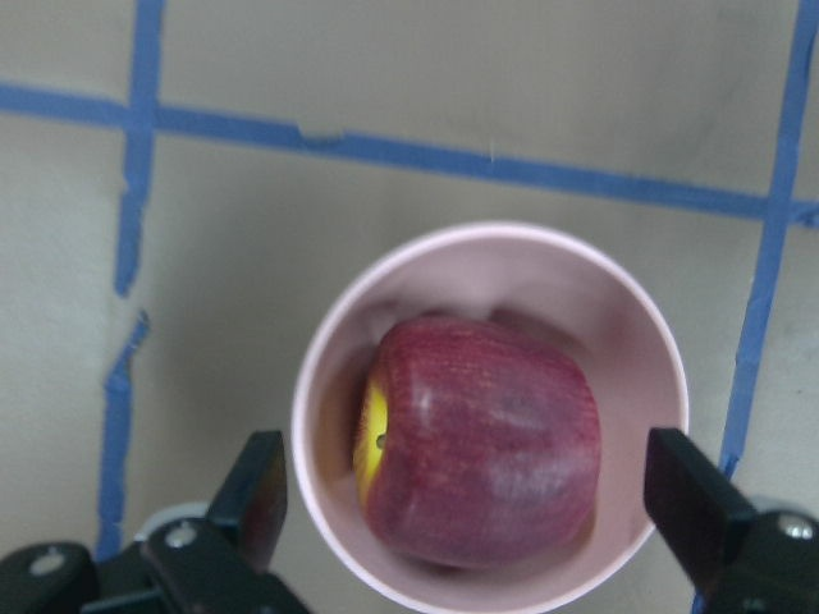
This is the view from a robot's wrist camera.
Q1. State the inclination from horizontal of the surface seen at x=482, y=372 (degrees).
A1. 39

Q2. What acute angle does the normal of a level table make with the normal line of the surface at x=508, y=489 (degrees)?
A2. 7

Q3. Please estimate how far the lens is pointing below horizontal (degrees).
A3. 82

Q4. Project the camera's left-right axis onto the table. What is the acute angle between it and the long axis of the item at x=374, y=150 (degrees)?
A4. 7

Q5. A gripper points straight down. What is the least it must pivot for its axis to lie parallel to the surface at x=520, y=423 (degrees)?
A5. 70

